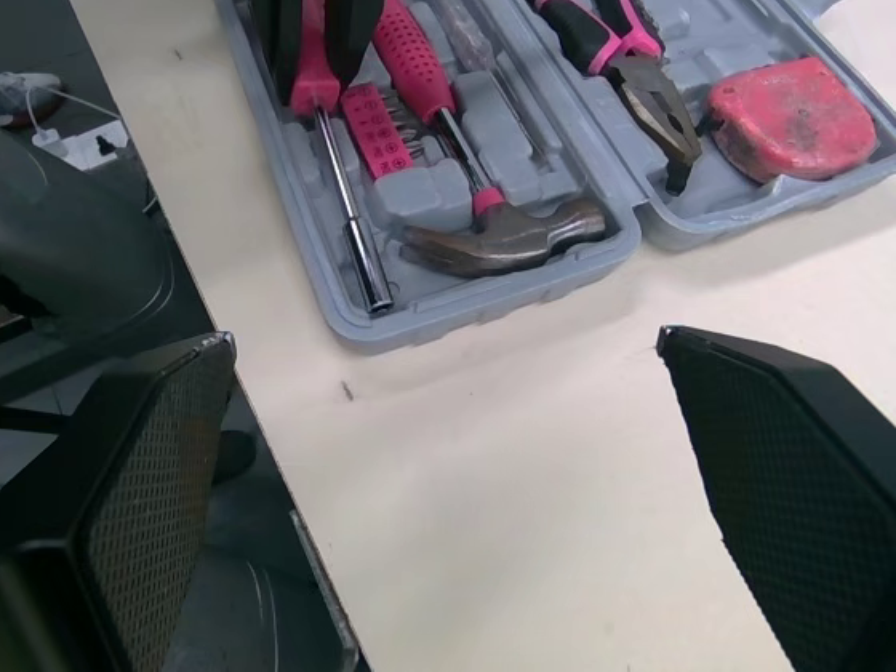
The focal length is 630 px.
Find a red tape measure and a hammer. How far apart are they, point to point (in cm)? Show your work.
Red tape measure: pixel (792, 117), depth ≈ 24.9 cm
Hammer: pixel (504, 244), depth ≈ 22.9 cm
Difference in the image plane ≈ 13.1 cm
Depth difference = 24.9 - 22.9 = 2.0 cm
Total distance = √(difference in the image plane² + depth difference²) = √(13.1² + 2.0²) = 13.3 cm
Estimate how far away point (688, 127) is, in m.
0.255
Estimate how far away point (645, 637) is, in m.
0.182
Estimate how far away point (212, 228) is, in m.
0.246
